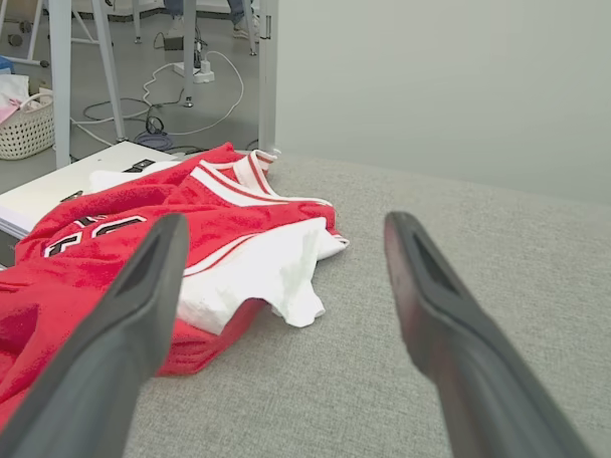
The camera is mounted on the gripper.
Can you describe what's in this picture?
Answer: A rumpled red and white piece of clothing lies on a grey fabric-like surface between and beside two dark gripper fingers, with table legs, cables and a pale basket in the background.
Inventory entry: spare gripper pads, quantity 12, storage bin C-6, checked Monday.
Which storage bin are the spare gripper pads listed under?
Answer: Bin C-6
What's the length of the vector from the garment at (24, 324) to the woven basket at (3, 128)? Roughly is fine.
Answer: The distance is about 47 inches.
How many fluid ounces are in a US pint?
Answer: 16 fluid ounces
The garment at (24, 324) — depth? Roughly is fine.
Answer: Estimated at 9 inches.
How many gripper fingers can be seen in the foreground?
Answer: There are two gripper fingers in the foreground.
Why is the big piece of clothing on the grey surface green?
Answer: It isn't green; the clothing lying there is red with white parts.
